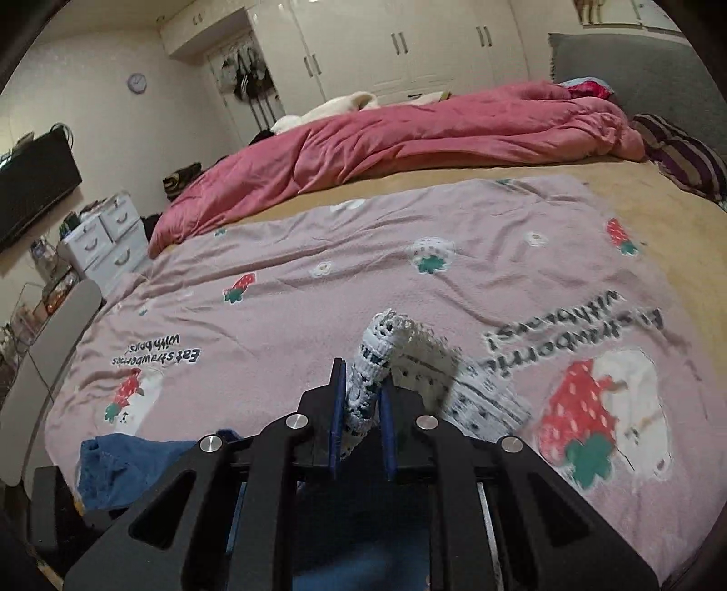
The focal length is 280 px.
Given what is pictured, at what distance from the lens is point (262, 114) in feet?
8.43

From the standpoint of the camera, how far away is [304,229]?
50.0 cm

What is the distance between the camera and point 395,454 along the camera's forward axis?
0.214 ft

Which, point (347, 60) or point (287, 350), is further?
point (347, 60)

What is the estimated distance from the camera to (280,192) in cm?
73.7

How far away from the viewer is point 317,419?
79 mm

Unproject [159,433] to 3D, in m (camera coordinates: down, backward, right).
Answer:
(0.166, -0.249, -0.250)

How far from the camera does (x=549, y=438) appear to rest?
15.0cm

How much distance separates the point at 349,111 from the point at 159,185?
5.986 ft

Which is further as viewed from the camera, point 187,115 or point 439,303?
point 187,115

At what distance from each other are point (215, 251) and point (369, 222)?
340mm

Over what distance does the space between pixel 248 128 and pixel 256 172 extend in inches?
109.11

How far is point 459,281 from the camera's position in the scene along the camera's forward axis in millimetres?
305

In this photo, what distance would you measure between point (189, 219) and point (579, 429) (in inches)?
40.67

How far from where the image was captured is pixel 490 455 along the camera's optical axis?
0.06 metres

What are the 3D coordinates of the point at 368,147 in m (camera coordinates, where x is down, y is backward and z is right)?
(-0.403, -0.666, 0.019)

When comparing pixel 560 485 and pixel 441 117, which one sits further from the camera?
pixel 441 117
